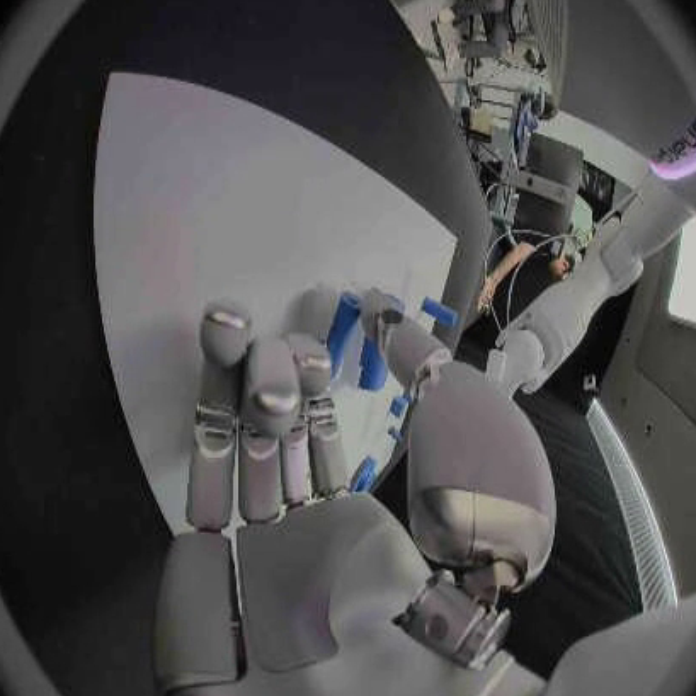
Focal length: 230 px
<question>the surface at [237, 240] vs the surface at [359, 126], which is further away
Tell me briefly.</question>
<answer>the surface at [359, 126]</answer>
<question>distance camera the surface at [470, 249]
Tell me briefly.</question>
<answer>The surface at [470, 249] sits about 415 mm away.</answer>
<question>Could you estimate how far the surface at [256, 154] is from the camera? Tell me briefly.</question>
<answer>About 85 mm.</answer>
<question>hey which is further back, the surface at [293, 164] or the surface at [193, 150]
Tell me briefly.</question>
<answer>The farther one is the surface at [293, 164].</answer>
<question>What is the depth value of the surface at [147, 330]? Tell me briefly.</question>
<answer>Maybe 75 mm.</answer>
